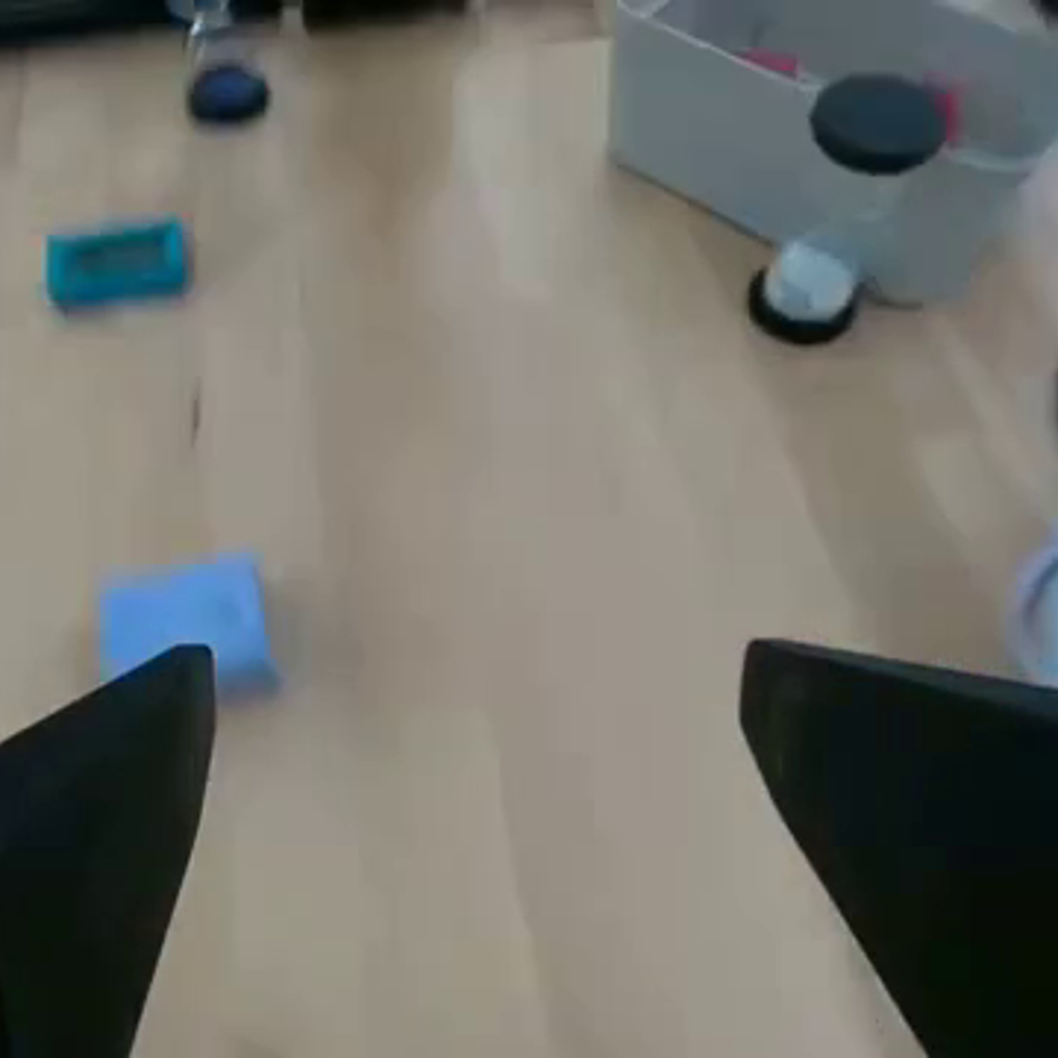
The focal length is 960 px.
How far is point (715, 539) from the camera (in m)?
0.37
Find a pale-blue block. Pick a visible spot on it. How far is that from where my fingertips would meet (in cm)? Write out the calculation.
Where the fingertips would meet: pixel (494, 690), depth ≈ 10.9 cm
Pale-blue block: pixel (186, 603), depth ≈ 33.2 cm
Ahead = object depth - fingertip depth = 33.2 - 10.9 = 22.3 cm
Right of the fingertips ≈ -8.4 cm
Down from the fingertips ≈ 0.8 cm
Straight-line distance = sqrt(ahead^2 + right^2 + down^2) = sqrt(22.3^2 + (-8.4)^2 + 0.8^2) = 23.8 cm
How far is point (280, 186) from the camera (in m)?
0.48
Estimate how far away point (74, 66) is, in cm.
53.9
